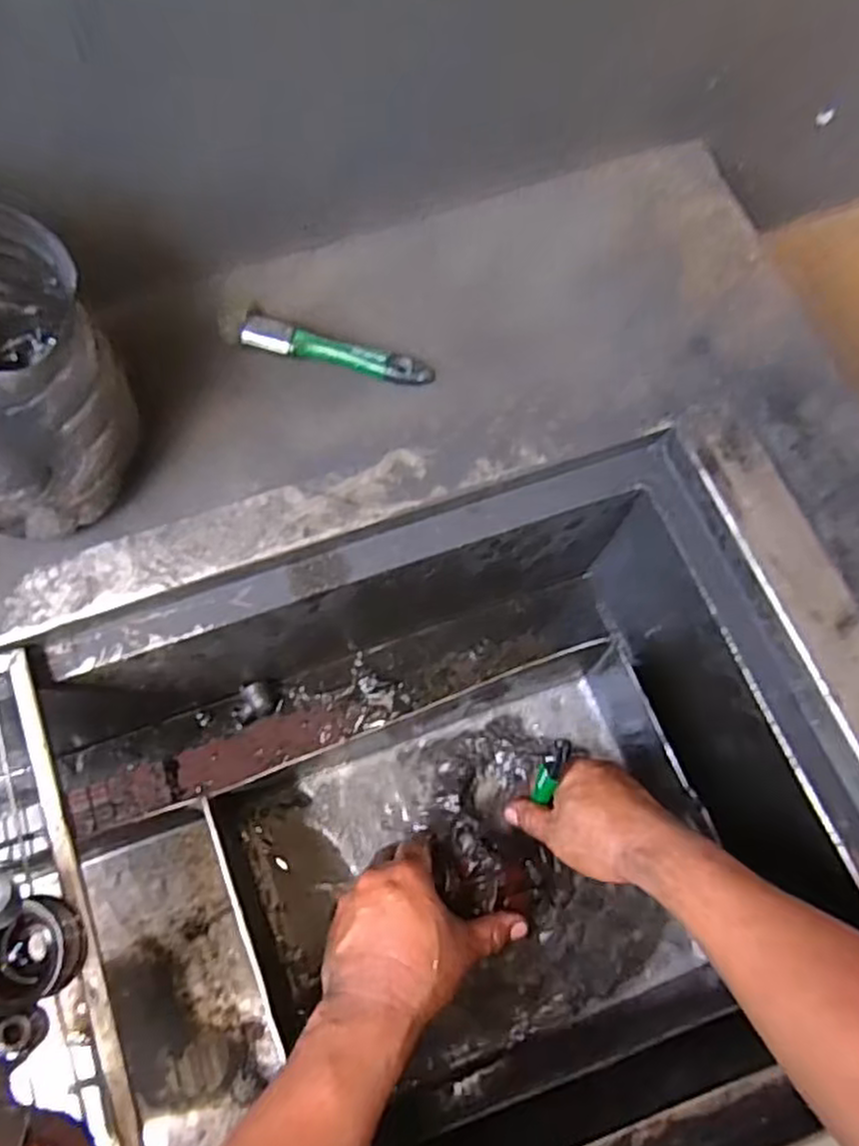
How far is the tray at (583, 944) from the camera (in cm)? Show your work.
Edge pixels: (258, 995), (704, 810)
True span ≈ 38.3 cm
Span in the image = √((704 - 258)² + (995 - 810)²) = 483 px
Focal length ≈ 740 px
Distance = focal length × true span / span in the image = 740 × 38.3 / 483 = 58.7 cm
